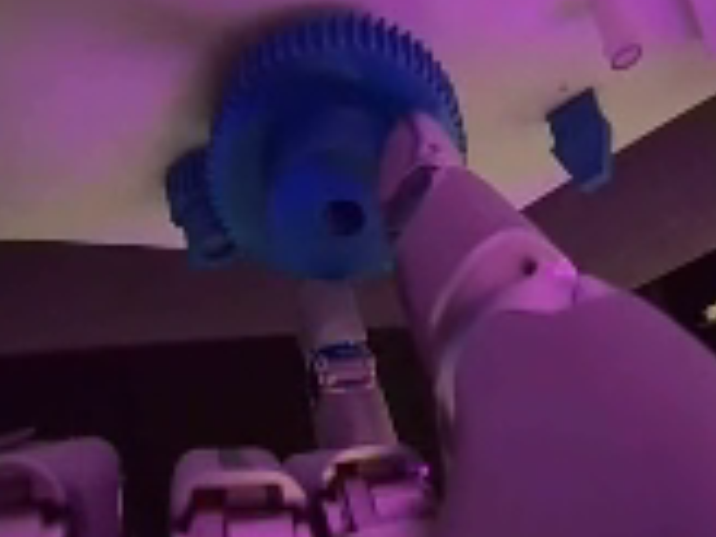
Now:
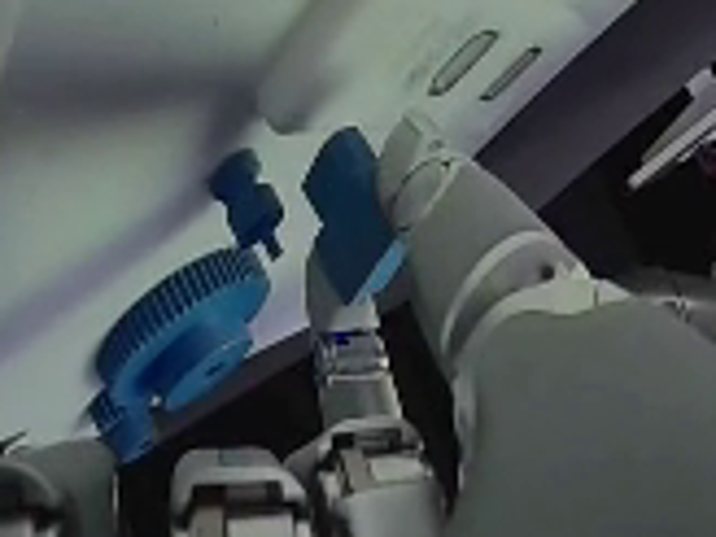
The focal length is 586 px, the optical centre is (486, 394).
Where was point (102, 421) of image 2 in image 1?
[178, 193]
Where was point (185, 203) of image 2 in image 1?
out of view
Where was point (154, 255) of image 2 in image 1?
out of view
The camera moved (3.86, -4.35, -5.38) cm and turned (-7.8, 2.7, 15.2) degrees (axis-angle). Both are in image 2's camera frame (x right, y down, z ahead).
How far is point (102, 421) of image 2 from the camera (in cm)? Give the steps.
Match in image 1: (178, 193)
Lens distortion: too large to triangulate
Depth ≈ 18.0 cm
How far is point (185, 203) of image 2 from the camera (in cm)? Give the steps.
Match in image 1: out of view, so can't triangulate
Depth ≈ 12.6 cm
